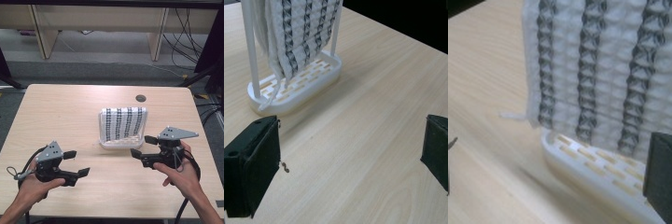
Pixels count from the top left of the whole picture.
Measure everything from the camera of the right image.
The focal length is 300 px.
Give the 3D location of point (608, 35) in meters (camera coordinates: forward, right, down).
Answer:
(0.180, 0.027, -0.043)

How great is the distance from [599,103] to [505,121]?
0.166m

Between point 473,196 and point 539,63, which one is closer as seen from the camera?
point 539,63

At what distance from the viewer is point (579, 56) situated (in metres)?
0.200

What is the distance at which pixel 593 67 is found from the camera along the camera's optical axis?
0.659ft

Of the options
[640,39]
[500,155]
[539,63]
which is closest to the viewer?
[640,39]

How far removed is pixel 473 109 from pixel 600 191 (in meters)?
0.195

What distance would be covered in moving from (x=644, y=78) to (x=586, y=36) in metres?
0.042

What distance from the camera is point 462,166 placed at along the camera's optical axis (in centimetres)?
30.9

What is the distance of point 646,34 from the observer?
0.553 ft

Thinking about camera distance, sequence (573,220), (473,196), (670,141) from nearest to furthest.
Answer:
1. (670,141)
2. (573,220)
3. (473,196)

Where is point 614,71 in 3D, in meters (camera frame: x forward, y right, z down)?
(0.193, 0.032, -0.024)

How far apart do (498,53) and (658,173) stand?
40.2 centimetres

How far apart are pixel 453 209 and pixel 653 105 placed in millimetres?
200

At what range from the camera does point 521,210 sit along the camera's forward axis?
0.269 m

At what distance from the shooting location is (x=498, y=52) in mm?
466

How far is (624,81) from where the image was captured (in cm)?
19.3

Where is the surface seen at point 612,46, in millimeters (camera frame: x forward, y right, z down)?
(182, 30, -37)

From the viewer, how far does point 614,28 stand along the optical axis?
178mm

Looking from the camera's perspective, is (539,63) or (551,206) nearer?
(539,63)

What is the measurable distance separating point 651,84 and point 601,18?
4.7 centimetres

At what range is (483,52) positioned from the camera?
0.470m

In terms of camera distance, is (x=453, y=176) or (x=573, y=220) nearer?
(x=573, y=220)
